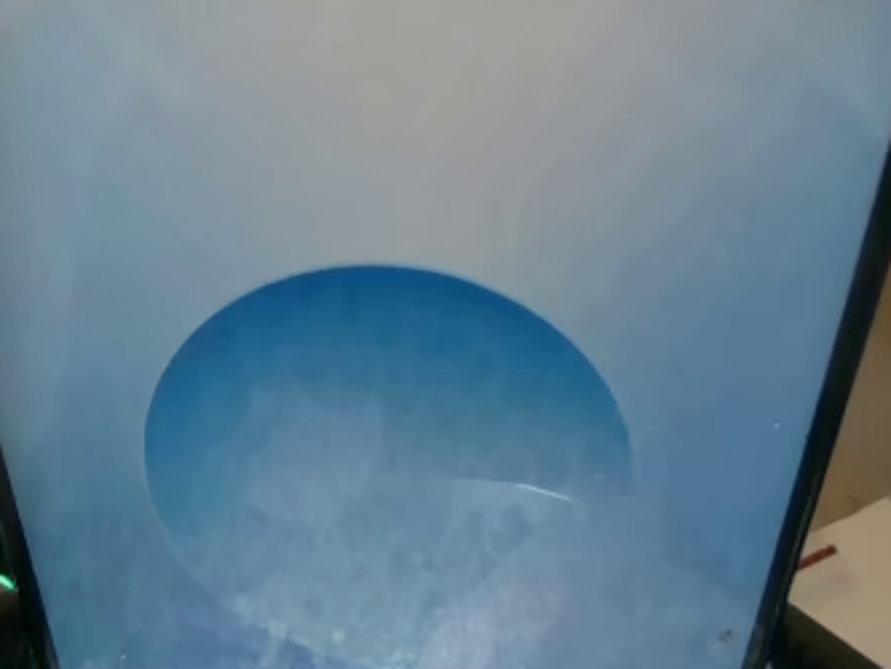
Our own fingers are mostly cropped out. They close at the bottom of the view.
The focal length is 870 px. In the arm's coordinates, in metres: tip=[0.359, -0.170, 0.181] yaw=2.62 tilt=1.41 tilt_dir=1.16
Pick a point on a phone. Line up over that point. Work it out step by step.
Phone: at (410, 156)
Spot straight below the gripper: (394, 643)
Error right in the picture: about 0.029 m
Error up in the picture: about 0.016 m
Picture right, in the arm's axes = (cos(yaw), sin(yaw)) = (cos(2.62), sin(2.62)) = (-0.867, 0.498)
Picture up, in the arm's axes = (-sin(yaw), cos(yaw)) = (-0.498, -0.867)
Move = error right * picture right + error up * picture up = 0.029 * (-0.867, 0.498) + 0.016 * (-0.498, -0.867) = (-0.033, 0.001) m
New position = tip + move = (0.359, -0.170) + (-0.033, 0.001) = (0.326, -0.169) m
Distance to move = sqrt((-0.033)^2 + 0.001^2) = 0.033 m
Lined up before moving (within 0.02 m)? 0.033 >= 0.02, so no
